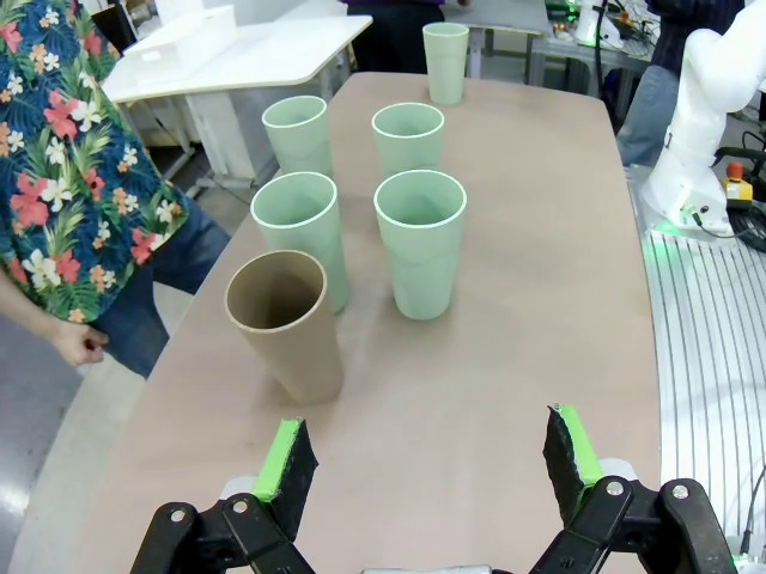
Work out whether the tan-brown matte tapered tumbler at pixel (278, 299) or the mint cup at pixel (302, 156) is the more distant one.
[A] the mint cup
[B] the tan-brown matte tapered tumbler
A

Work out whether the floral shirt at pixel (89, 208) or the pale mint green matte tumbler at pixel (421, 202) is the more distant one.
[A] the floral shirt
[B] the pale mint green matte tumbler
A

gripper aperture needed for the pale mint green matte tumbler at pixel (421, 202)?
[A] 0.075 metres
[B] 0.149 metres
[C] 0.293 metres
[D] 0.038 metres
A

